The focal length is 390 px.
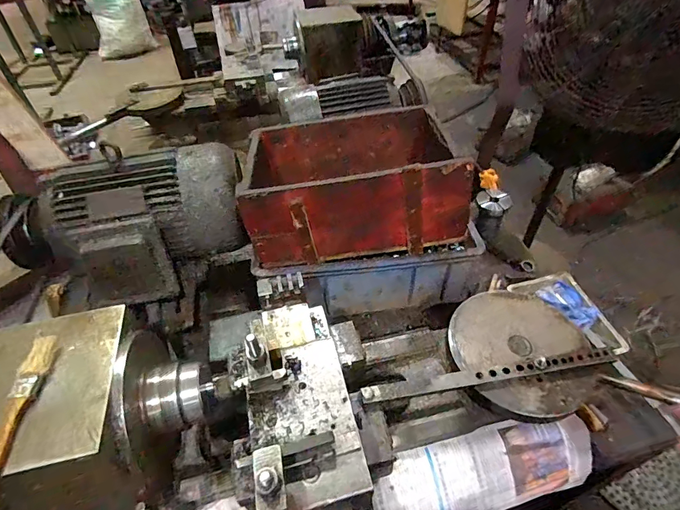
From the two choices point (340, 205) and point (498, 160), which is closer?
point (340, 205)

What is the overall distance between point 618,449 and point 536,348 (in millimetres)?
230

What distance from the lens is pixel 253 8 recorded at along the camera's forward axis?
2.48 metres

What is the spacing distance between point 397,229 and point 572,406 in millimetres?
336

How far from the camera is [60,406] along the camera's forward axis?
345 millimetres

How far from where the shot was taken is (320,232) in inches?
25.74

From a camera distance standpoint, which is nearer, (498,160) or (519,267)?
(519,267)

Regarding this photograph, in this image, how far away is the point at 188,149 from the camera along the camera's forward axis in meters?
0.66

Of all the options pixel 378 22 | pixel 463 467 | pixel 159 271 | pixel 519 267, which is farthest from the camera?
pixel 378 22

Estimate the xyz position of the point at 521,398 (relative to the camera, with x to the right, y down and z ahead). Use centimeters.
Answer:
(22.8, 18.0, 49.7)

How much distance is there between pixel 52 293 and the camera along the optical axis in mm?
841

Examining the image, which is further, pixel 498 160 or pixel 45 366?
pixel 498 160

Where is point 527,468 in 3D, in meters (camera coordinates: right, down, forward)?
(0.260, 0.297, 0.548)

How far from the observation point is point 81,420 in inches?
13.31

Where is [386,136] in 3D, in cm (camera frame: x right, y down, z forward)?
(9.0, -23.1, 76.8)

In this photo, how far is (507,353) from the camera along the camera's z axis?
0.53 meters

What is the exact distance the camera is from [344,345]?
0.56m

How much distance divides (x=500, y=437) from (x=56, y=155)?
3.114ft

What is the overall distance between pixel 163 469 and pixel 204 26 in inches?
104.60

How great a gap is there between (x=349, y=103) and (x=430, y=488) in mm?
814

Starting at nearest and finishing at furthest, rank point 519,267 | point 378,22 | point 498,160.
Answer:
point 519,267
point 378,22
point 498,160

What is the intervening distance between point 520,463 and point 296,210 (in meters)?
0.49

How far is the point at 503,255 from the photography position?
845mm
